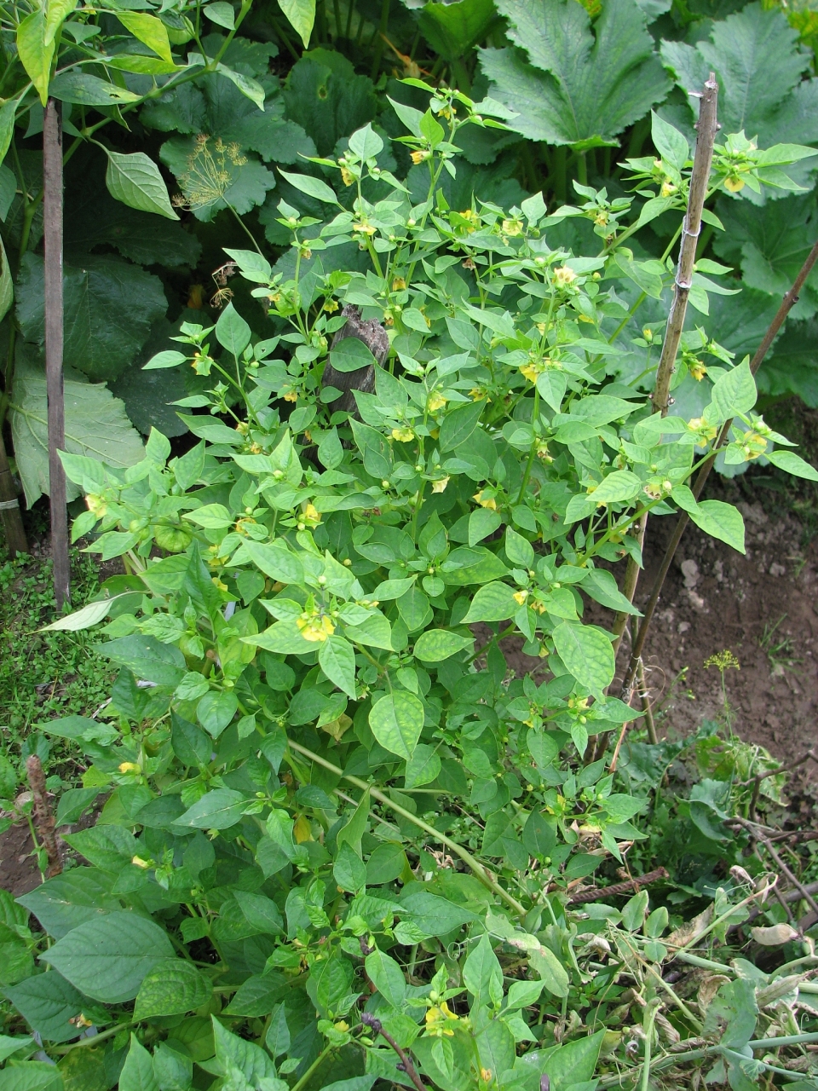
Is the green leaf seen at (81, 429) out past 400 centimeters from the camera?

no

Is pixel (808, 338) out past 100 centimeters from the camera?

yes

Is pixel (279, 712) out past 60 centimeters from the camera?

yes

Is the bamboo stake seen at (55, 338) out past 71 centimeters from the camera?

yes

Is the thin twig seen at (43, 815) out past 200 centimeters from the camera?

no

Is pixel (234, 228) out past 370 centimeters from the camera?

no

